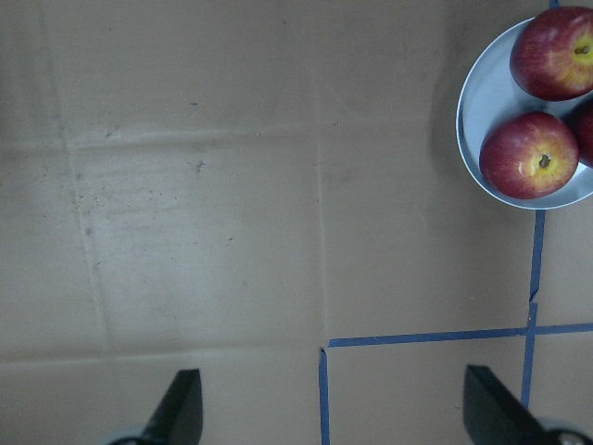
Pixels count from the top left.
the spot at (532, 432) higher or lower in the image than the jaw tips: Lower
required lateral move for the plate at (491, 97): Right
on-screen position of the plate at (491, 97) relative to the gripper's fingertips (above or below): Above
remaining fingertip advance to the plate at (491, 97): 10.9 inches
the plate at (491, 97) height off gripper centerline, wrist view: Up by 6.0 inches
